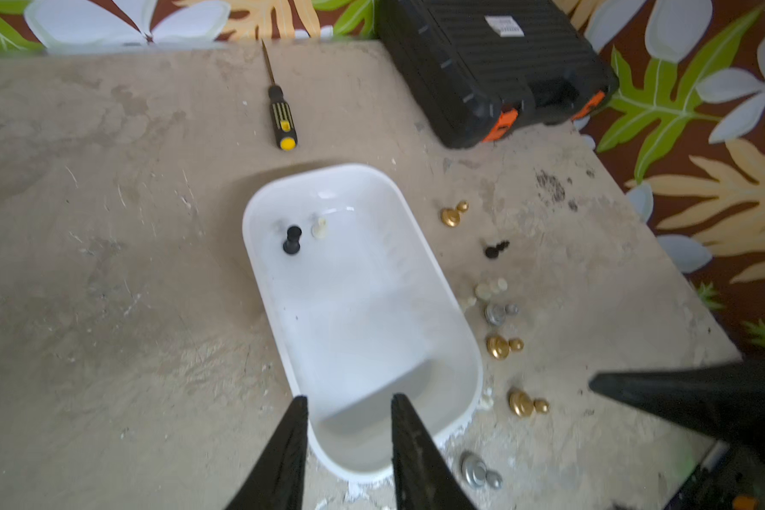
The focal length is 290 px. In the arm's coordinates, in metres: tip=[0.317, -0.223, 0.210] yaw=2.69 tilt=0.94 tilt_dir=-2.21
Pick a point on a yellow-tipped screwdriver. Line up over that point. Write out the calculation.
Yellow-tipped screwdriver: pixel (280, 109)
Spot straight below the gripper: (300, 401)
Error right in the image ≈ -0.051 m
Error up in the image ≈ 0.303 m
Image right, in the arm's axes = (cos(yaw), sin(yaw)) = (cos(2.69), sin(2.69)) = (-0.900, 0.436)
Image up, in the arm's axes = (-sin(yaw), cos(yaw)) = (-0.436, -0.900)
Move = error right × image right + error up × image up = -0.051 × (-0.900, 0.436) + 0.303 × (-0.436, -0.900) = (-0.086, -0.295) m
Goal = tip + move = (0.317, -0.223) + (-0.086, -0.295) = (0.231, -0.518) m
Length of the move = √((-0.086)² + (-0.295)²) = 0.307 m
Lined up before moving (within 0.02 m)? 0.307 ≥ 0.02, so no
